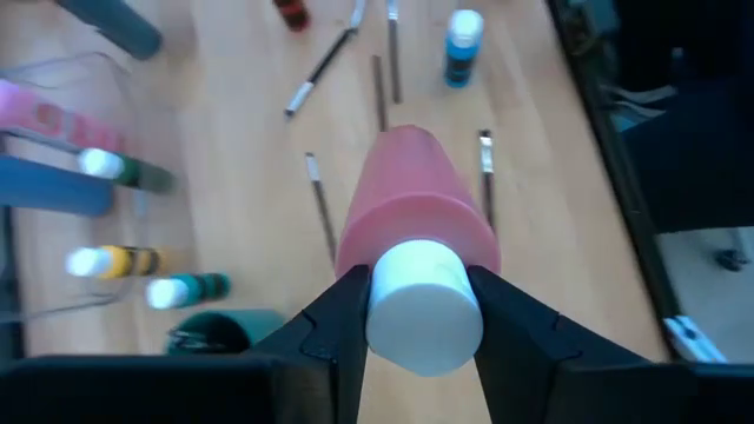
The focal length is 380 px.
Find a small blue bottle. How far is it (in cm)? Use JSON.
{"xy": [467, 21], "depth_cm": 34.7}
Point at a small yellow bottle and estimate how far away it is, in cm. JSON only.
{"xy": [106, 263], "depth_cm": 36.7}
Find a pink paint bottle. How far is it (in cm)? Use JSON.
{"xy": [417, 231], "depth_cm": 10.5}
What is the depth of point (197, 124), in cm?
47.5
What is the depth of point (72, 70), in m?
0.505
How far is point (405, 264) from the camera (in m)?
0.092
